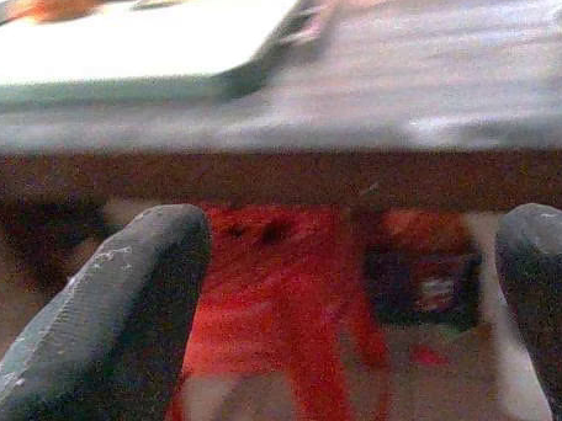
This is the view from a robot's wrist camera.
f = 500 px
<question>Am I right that pixel (362, 15) is closer to the camera than pixel (26, 363), or not? (yes/no)</question>
<answer>No.</answer>
<question>I'm trying to figure out if pixel (487, 38) or pixel (202, 1) is closer to the camera. Which?</question>
<answer>pixel (487, 38)</answer>
<question>Can you tell me which is farther away, pixel (419, 416) or pixel (335, 134)?</question>
<answer>pixel (419, 416)</answer>
<question>If I'm looking through this camera, how far away is pixel (313, 126)? Report lengths in centimetres. A rough figure will do. Leave out the unit.</question>
<answer>34</answer>
<question>Estimate the real-world distance between pixel (202, 1) and pixel (487, 38). Report lengths in centimetres. A rough figure will do. Leave out the unit.</question>
<answer>38</answer>
